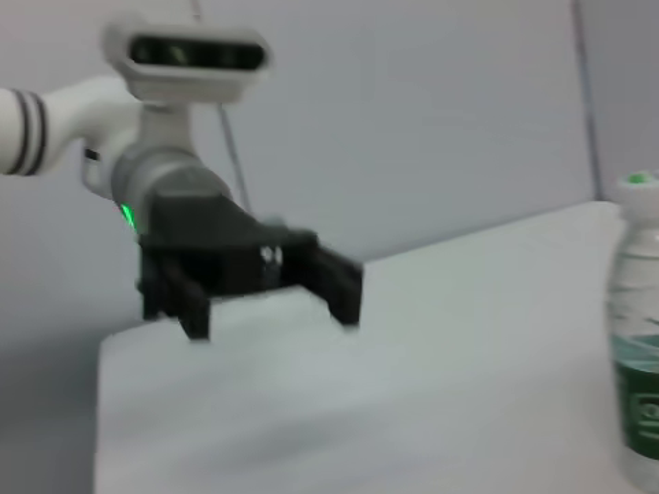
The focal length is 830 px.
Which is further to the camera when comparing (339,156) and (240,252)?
(339,156)

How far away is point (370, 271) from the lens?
0.916 metres

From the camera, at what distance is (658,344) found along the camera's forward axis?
0.435 metres

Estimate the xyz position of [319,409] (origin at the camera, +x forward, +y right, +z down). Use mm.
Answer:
(640, -7, 126)

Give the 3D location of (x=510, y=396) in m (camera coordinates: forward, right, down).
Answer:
(0.607, 0.131, 0.108)

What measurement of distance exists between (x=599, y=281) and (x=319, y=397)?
291mm

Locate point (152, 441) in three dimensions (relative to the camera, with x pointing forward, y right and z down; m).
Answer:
(0.646, -0.139, 0.153)

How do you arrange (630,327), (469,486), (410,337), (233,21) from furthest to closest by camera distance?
1. (233,21)
2. (410,337)
3. (469,486)
4. (630,327)

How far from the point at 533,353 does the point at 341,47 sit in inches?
15.78

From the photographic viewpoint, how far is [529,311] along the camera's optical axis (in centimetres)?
74.0

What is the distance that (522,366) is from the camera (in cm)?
64.6

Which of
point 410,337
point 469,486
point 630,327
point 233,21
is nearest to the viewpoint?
point 630,327

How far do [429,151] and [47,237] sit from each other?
0.426 m

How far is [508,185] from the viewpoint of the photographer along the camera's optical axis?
971mm

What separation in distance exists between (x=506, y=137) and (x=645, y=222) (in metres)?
0.540

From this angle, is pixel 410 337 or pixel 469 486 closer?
pixel 469 486

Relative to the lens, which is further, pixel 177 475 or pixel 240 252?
pixel 177 475

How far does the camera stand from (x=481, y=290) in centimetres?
80.5

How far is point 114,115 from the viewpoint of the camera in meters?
0.573

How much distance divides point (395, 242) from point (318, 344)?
239 mm

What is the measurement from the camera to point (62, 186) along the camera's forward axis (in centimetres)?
84.7

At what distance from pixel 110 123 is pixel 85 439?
47.0cm

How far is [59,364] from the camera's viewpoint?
0.892 m
